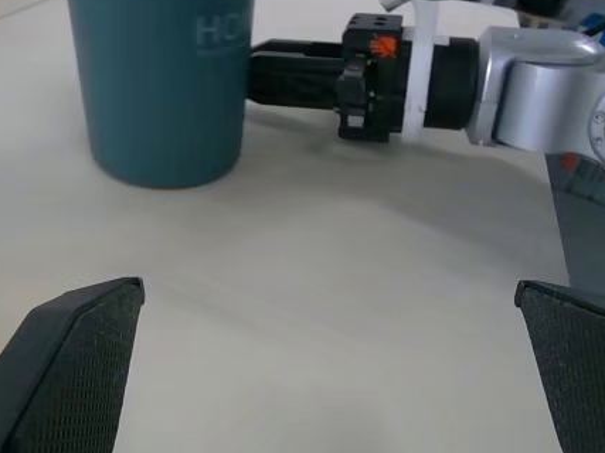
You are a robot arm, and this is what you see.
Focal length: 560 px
Q1. The mug at column 167, row 58 — depth (cm)?
A1. ~22.7 centimeters.

Q2. Next: point column 573, row 368 or point column 522, row 112, which is closer to the camera?
A2. Point column 573, row 368.

Q3. How far does point column 592, row 370 lie from the point of view of this shot (cm)?
A3. ~8.0 centimeters.

Q4. More than 6 centimeters between the camera and point column 95, row 295? Yes or no?
A4. Yes.

